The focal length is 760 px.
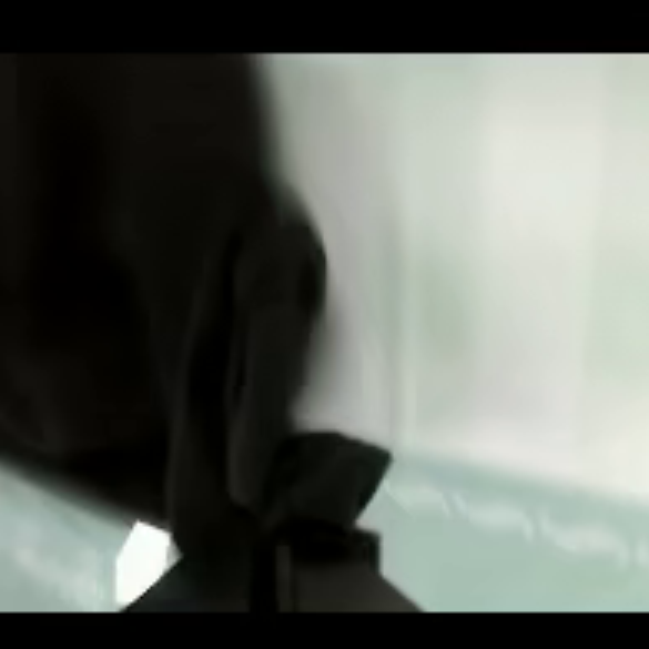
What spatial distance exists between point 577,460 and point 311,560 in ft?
0.55

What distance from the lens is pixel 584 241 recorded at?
0.26m

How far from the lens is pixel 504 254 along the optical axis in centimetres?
28.0

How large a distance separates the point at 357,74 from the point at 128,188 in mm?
120

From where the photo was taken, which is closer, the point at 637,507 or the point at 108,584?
the point at 637,507

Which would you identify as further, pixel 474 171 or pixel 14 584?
pixel 14 584

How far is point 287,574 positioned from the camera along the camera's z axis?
0.16 meters

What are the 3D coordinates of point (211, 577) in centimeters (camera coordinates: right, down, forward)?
(-2.1, 4.7, 13.9)

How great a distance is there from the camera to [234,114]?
12.80 inches

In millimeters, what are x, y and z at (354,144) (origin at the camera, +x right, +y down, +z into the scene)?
(11, -69, 303)

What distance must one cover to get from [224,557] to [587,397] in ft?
0.57

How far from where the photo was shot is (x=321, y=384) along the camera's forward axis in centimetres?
34.5

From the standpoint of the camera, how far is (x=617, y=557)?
0.943 ft

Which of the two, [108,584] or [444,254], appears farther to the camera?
[108,584]

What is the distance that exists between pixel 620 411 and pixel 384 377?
0.09 metres

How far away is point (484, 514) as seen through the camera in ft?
1.03

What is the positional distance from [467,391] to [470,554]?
0.07 m

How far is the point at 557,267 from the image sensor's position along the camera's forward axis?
0.890 feet

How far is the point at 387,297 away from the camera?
0.31 m

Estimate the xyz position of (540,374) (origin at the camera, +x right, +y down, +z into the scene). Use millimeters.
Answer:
(79, 19, 286)

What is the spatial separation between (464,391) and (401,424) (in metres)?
0.03
